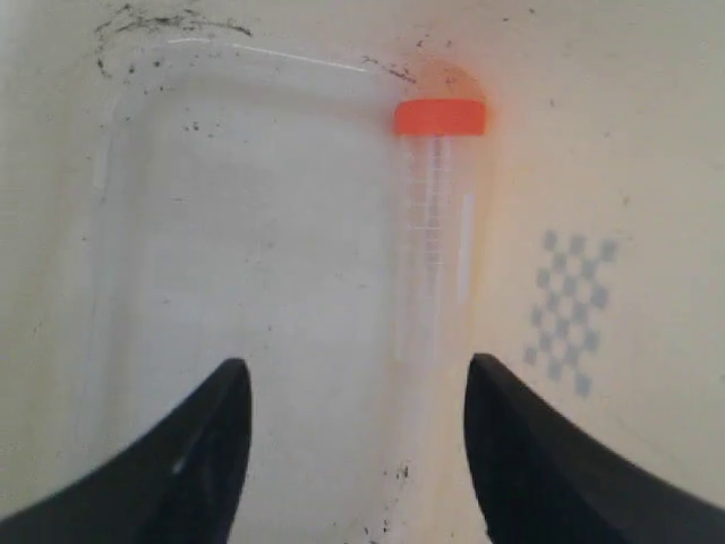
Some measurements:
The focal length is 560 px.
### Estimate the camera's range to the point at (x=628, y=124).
Roughly 25.4 centimeters from the viewpoint.

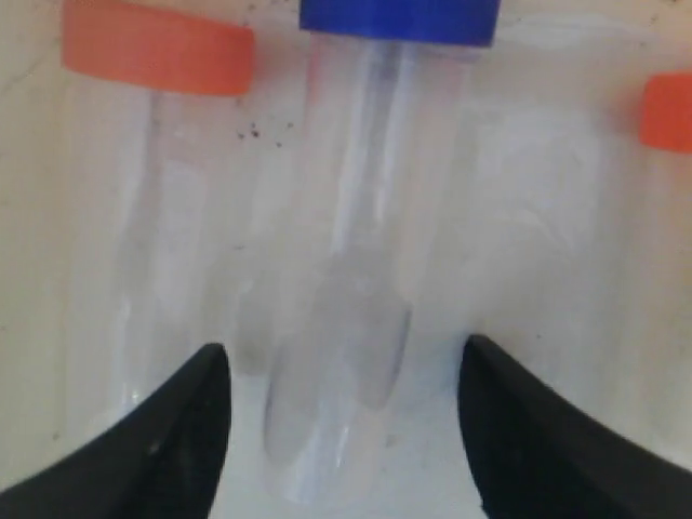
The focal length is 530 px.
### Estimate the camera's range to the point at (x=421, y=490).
Roughly 14.1 centimeters from the viewpoint.

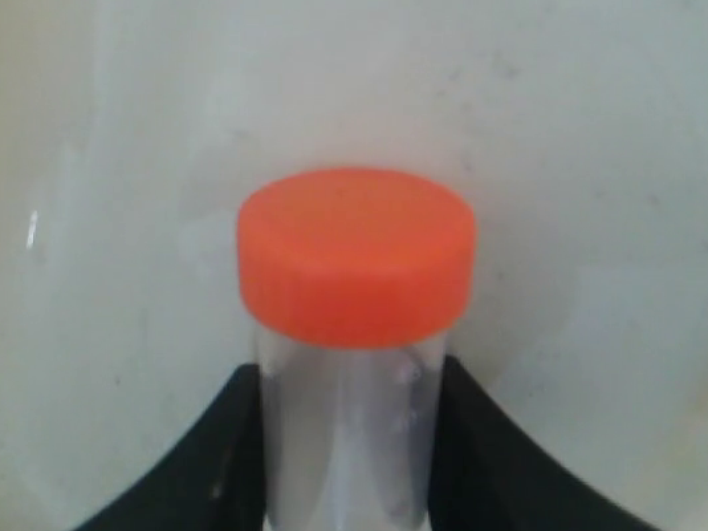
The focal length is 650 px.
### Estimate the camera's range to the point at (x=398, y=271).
Roughly 8.0 centimeters from the viewpoint.

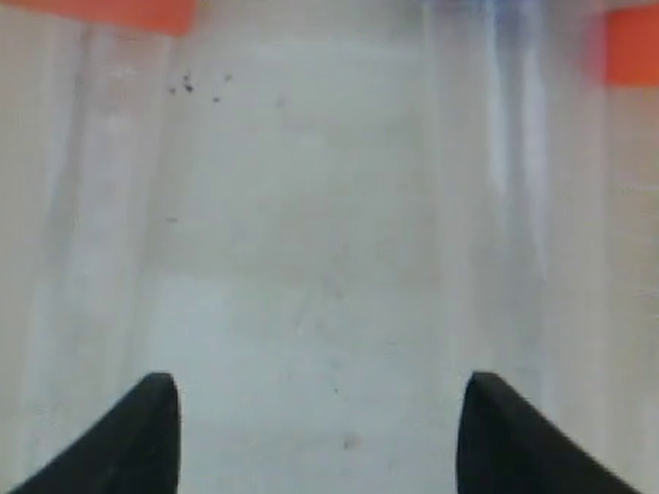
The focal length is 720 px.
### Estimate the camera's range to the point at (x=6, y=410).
Roughly 16.9 centimeters from the viewpoint.

